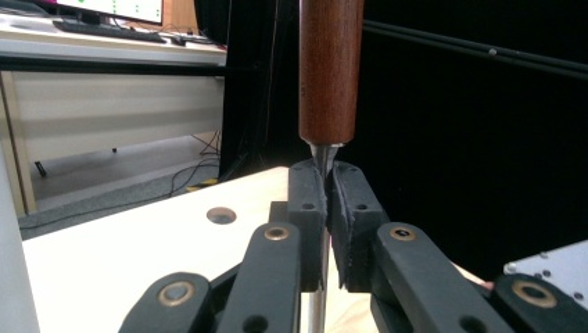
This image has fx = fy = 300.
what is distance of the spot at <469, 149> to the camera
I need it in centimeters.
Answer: around 108.1 cm
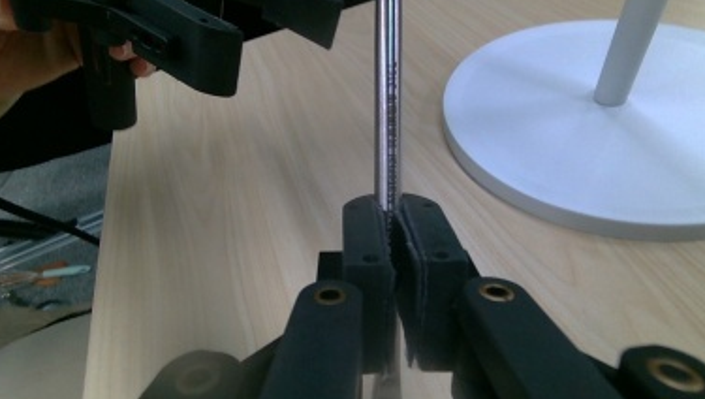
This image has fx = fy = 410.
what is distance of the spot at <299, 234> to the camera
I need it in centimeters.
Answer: around 24.0 cm
